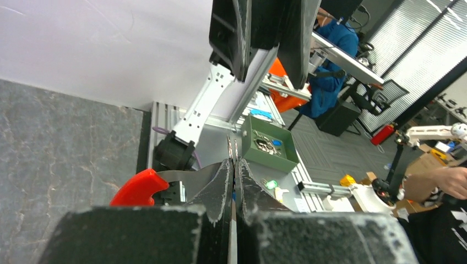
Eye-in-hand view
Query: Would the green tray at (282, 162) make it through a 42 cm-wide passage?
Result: yes
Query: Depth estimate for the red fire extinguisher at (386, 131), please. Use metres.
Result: 3.633 m
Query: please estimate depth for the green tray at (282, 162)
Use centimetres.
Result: 82.6 cm
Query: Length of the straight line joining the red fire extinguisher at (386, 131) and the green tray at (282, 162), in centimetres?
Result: 353.4 cm
